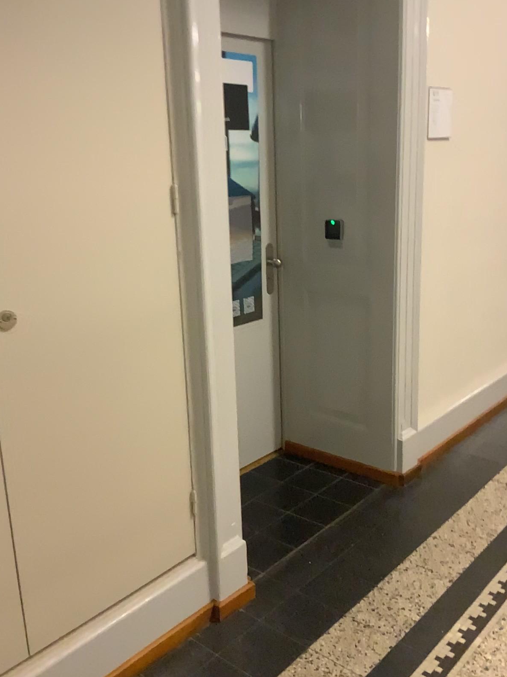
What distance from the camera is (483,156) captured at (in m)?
3.42

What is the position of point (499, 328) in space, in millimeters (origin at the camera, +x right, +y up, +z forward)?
(1433, 56, 3938)

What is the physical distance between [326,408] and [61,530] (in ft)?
5.71

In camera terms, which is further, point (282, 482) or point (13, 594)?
point (282, 482)

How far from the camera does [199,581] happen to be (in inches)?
87.3

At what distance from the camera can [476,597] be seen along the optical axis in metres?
2.33

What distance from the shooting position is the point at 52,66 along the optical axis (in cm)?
157

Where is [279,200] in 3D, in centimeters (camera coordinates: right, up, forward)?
(12, 65, 318)

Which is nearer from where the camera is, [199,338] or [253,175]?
[199,338]

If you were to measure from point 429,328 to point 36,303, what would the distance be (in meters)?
2.10

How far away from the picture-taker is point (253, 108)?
309 cm

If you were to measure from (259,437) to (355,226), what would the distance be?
3.83 feet

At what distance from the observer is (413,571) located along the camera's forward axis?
2.47 metres

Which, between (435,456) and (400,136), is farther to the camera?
(435,456)

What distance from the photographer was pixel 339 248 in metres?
3.06

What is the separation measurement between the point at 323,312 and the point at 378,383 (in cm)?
42

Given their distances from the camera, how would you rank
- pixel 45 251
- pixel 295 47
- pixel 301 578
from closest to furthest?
pixel 45 251, pixel 301 578, pixel 295 47

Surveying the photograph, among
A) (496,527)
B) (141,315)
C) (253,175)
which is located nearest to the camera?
(141,315)

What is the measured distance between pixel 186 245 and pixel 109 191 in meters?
0.30

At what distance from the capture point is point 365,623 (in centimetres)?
222

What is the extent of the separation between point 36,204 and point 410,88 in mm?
1766

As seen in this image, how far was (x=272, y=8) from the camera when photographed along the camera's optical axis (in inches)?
117

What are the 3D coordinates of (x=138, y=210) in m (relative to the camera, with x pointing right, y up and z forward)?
(-0.31, 0.35, 1.84)
